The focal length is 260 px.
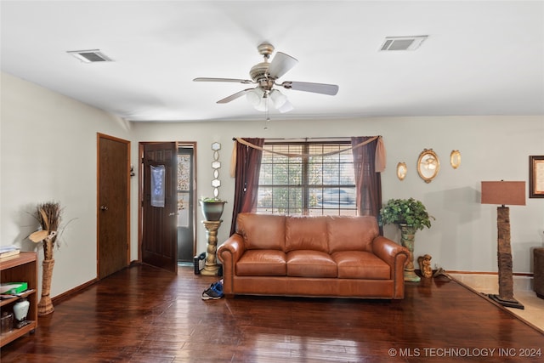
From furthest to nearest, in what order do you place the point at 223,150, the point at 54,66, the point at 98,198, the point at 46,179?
the point at 223,150 > the point at 98,198 > the point at 46,179 > the point at 54,66

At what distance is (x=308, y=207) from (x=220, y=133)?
1996 millimetres

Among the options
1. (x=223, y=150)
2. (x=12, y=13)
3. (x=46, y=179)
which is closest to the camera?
(x=12, y=13)

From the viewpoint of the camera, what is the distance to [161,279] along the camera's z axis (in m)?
3.86

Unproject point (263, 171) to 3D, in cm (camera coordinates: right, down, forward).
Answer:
(-15, -18, 446)

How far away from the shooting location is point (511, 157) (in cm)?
402

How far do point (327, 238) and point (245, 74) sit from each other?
98.7 inches

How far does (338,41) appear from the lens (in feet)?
6.38

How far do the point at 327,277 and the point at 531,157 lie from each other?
3.78m

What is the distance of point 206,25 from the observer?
1743mm

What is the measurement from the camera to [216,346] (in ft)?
7.43

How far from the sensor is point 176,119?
14.2ft

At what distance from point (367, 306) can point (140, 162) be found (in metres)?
4.16

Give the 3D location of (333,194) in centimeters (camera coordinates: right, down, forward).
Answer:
(104, 22, 436)

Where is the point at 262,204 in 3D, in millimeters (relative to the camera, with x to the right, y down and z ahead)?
(-170, 398, 4457)

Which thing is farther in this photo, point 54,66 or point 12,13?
point 54,66

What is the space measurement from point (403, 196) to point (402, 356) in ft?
8.53

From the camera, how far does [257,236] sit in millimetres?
3787

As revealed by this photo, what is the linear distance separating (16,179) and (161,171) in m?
1.84

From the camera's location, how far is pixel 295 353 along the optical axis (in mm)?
2189

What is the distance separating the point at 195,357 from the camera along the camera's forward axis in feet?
6.99

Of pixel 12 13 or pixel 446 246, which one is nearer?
pixel 12 13

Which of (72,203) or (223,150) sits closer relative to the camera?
(72,203)
